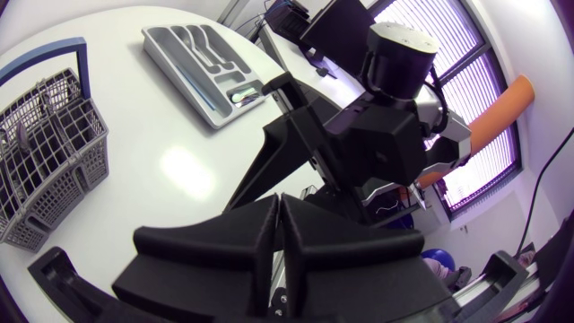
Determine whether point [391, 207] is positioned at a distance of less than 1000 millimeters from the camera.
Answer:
No
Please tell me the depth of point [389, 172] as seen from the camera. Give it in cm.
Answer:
Looks like 12.4 centimeters.
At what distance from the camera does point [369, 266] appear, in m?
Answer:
About 0.041 meters.
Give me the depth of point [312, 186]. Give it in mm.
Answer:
Maybe 501 millimeters.
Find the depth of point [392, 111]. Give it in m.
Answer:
0.122 meters from the camera.
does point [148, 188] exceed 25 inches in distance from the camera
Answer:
No
